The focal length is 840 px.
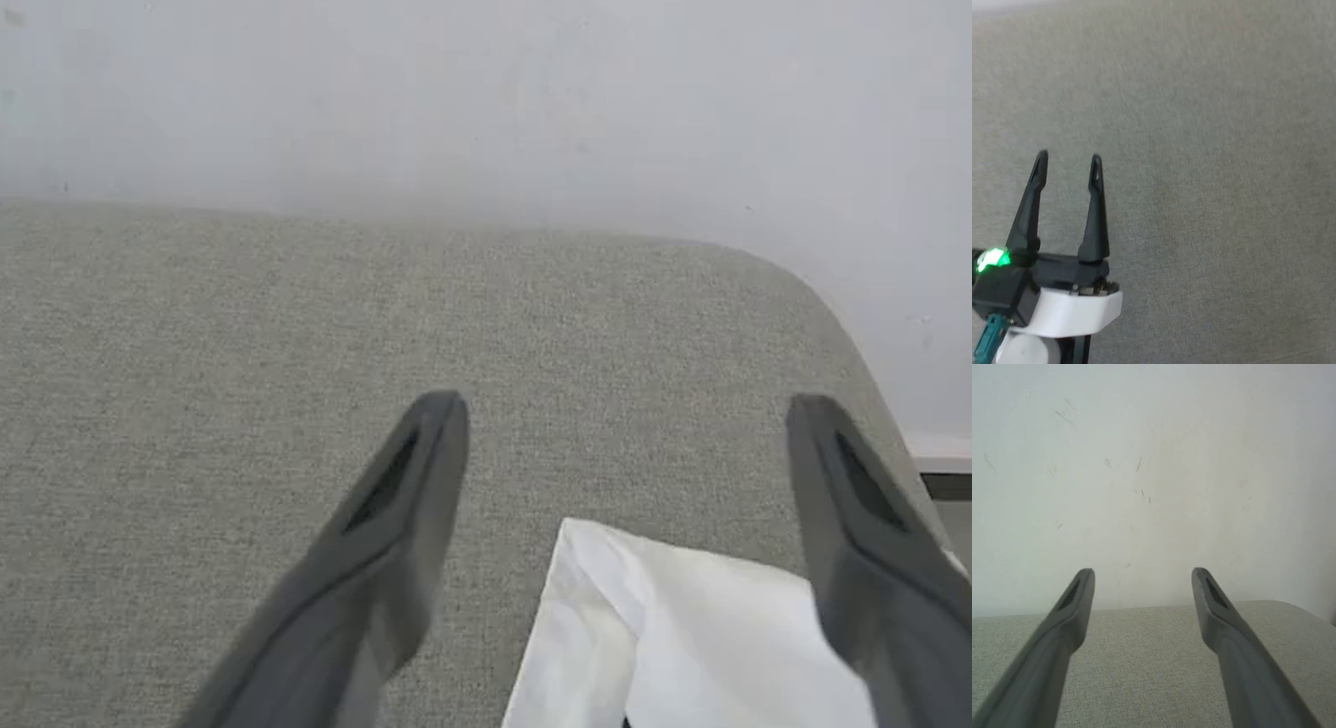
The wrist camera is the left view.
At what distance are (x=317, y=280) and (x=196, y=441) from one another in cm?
10.8

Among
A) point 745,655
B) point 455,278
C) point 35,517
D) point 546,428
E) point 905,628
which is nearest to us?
point 905,628

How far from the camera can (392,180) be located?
55.2 cm

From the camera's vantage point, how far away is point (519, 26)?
1.548 feet

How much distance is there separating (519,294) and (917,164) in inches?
11.97

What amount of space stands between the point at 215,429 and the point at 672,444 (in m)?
0.172

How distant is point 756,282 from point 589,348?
0.126 metres

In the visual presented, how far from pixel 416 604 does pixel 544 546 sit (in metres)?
0.208

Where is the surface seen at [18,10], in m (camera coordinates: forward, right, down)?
(0.490, -0.256, -0.195)

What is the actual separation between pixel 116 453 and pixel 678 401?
0.699ft

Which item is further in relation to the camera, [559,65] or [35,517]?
[559,65]

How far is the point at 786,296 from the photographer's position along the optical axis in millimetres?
436

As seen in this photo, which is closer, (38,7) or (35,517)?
(35,517)

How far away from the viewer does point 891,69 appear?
46.8cm

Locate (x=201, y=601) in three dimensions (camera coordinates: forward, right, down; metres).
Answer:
(0.273, -0.084, 0.071)

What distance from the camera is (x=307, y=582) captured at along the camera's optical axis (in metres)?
0.084

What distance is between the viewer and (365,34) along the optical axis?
0.483 metres

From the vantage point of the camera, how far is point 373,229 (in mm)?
445

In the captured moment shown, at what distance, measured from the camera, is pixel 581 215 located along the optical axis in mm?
561

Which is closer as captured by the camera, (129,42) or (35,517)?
(35,517)

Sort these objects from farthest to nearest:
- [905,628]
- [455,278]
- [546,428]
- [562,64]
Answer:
1. [562,64]
2. [455,278]
3. [546,428]
4. [905,628]

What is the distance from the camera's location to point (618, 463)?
32.6 centimetres

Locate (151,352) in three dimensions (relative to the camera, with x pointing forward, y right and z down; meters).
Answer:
(0.353, -0.129, -0.005)
